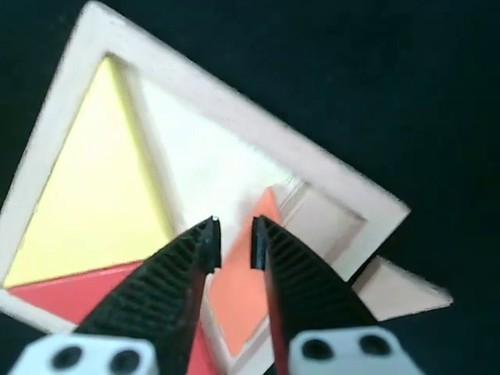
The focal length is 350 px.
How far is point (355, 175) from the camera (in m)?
0.118
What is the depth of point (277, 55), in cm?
11.1
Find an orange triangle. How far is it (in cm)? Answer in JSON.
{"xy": [237, 291], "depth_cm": 14.1}
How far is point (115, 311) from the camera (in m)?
0.085
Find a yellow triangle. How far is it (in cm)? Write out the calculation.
Pixel: (99, 216)
Edges: (52, 170), (166, 220)
Size in the image = √((166 − 52)² + (220 − 170)²) = 124 px
True size ≈ 4.2 cm
Depth = focal length × true size ÷ size in the image = 350 × 4.2 ÷ 124 = 11.9 cm
